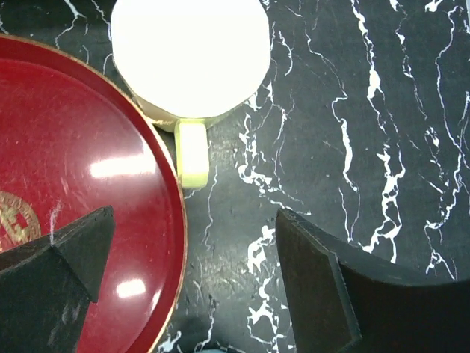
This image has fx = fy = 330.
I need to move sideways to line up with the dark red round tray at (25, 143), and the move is 138 millimetres to the left.
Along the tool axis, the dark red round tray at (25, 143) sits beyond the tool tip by 105 millimetres.
